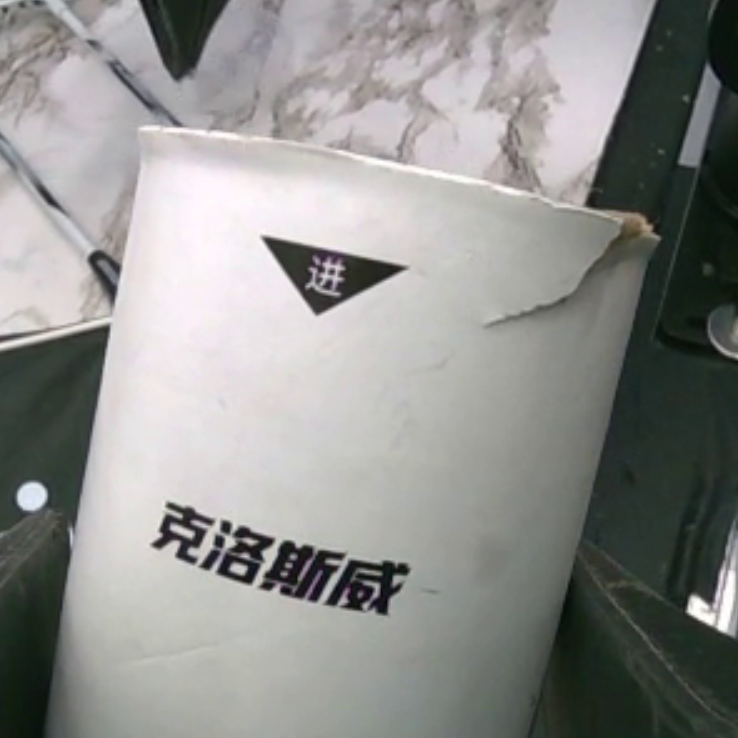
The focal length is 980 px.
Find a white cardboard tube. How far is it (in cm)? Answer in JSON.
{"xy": [361, 371], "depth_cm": 9.3}
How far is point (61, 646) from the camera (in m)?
0.114
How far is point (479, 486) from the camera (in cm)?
9.7
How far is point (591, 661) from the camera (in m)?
0.115
